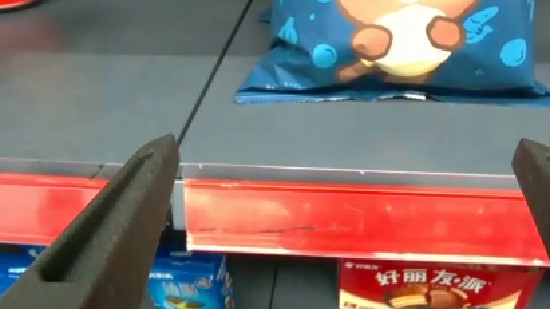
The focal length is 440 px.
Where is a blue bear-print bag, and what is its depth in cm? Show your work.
Position in the image: (402, 19)
Opposite edges: (271, 12), (532, 14)
Size in the image = √((532 - 271)² + (14 - 12)²) = 261 px
Actual size ≈ 15.9 cm
Depth = focal length · actual size / size in the image = 440 · 15.9 / 261 = 26.8 cm
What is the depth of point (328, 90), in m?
0.28
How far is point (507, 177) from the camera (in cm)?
23.2
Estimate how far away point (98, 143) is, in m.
0.26
